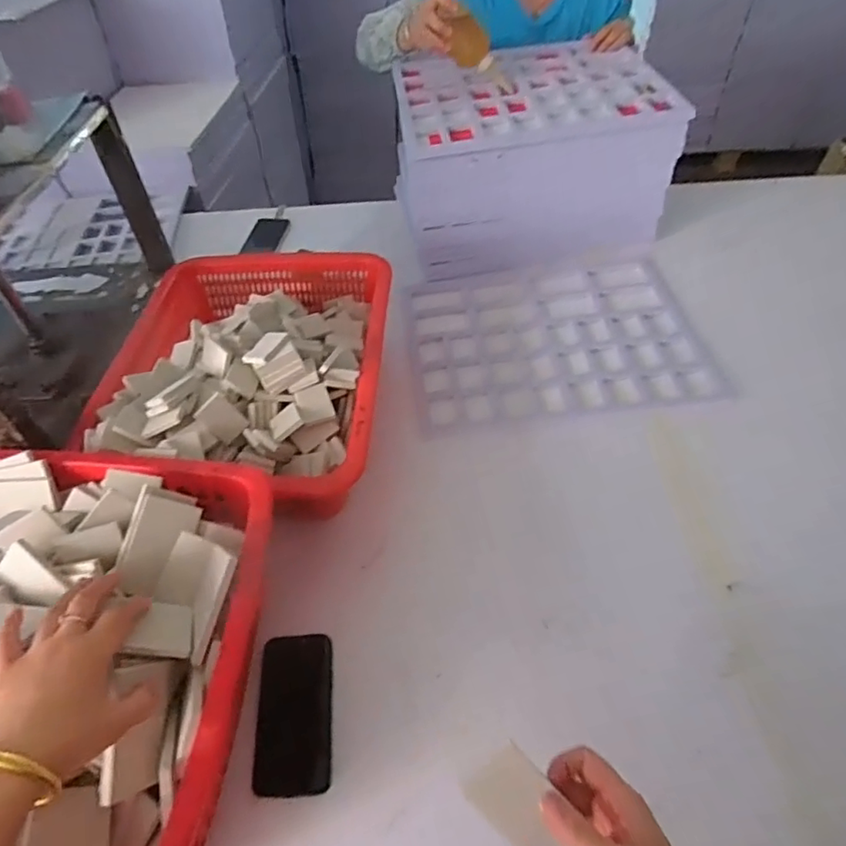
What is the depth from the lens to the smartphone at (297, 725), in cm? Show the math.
Edge pixels: (294, 635), (292, 798)
Physical size parallel to the image plane ≈ 16.6 cm
Size in pixels = √((294 - 292)² + (798 - 635)²) = 163 px
Focal length ≈ 570 px
Distance from the camera = focal length × physical size / size in pixels = 570 × 16.6 / 163 = 58.0 cm
